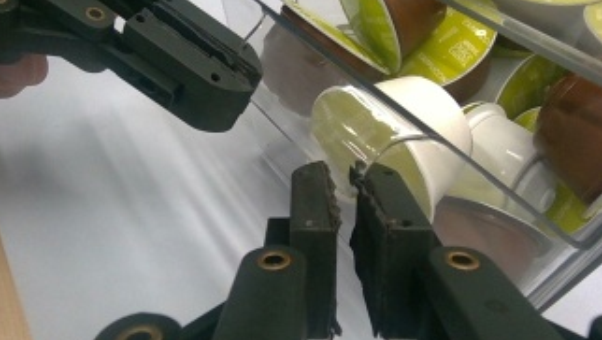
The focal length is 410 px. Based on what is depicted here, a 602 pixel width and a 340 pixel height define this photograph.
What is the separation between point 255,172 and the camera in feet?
0.727

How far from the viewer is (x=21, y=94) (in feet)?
0.914

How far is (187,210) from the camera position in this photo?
0.209m

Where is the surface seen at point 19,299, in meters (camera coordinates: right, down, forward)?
(-0.140, 0.065, 0.203)

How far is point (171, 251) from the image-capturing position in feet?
0.639

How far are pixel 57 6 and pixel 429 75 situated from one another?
0.124 meters

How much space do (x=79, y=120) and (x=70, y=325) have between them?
13.5 centimetres

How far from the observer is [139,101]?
26.6 cm

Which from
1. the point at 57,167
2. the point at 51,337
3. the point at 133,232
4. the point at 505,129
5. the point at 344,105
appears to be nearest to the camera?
the point at 344,105

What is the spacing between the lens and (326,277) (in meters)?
0.075

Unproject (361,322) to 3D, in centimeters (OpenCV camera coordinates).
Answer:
(2.5, 6.3, 16.8)

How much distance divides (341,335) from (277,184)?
84 mm

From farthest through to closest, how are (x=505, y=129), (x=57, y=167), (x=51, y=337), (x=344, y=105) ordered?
(x=57, y=167) > (x=51, y=337) > (x=505, y=129) > (x=344, y=105)

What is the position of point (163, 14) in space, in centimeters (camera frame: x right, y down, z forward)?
(-4.5, -5.1, 13.3)

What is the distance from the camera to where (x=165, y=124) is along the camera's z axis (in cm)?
25.1

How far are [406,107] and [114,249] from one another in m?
0.162

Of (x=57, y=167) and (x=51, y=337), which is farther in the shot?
(x=57, y=167)

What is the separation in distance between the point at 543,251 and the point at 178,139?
0.677 ft

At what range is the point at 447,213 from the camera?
0.311 feet

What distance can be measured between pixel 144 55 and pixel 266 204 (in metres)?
0.106

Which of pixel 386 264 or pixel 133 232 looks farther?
pixel 133 232

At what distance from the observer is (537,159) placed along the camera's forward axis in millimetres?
118

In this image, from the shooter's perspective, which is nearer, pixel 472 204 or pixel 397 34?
pixel 472 204
